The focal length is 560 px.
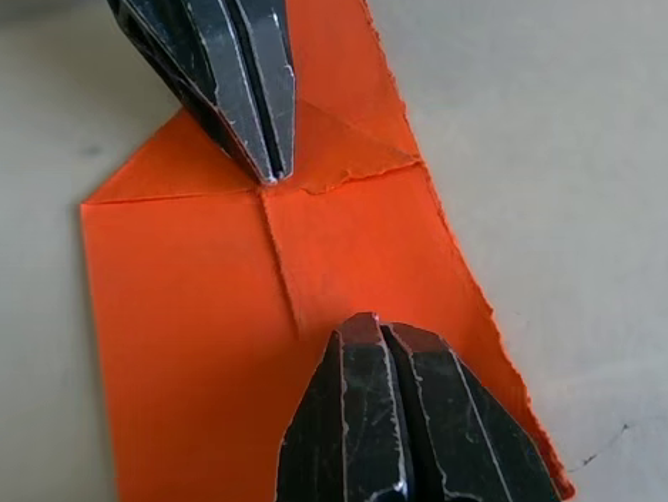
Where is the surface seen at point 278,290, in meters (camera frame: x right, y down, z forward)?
(-0.011, 0.008, 0.109)

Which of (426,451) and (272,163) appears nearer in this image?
(426,451)

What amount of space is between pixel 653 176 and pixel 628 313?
0.122 feet

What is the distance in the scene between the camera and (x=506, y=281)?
11.1 centimetres

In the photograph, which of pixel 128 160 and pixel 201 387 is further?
pixel 128 160

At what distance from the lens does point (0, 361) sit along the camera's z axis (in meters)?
0.10

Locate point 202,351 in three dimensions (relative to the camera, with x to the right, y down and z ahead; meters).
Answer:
(-0.024, 0.018, 0.102)

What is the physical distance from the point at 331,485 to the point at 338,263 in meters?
0.06

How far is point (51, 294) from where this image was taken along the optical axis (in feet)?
0.35

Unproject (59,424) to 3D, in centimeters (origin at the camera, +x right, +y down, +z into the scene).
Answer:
(-4.8, 3.0, 9.6)

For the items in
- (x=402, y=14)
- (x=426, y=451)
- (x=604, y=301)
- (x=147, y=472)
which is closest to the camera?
(x=426, y=451)

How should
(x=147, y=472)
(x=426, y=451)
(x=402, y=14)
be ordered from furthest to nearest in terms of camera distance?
1. (x=402, y=14)
2. (x=147, y=472)
3. (x=426, y=451)

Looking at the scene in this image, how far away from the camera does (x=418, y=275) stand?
111mm

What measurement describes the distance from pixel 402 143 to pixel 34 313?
8.2cm

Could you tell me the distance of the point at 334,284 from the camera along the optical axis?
110 mm

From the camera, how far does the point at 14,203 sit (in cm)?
11.4

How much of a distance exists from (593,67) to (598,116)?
0.051 ft

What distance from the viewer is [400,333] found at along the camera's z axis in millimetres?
90

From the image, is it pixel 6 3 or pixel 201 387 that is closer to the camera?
pixel 201 387

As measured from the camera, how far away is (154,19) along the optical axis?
0.10m

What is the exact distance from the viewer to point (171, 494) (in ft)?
0.30

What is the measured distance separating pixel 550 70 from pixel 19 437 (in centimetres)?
14.0

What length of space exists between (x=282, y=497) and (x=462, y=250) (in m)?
0.07
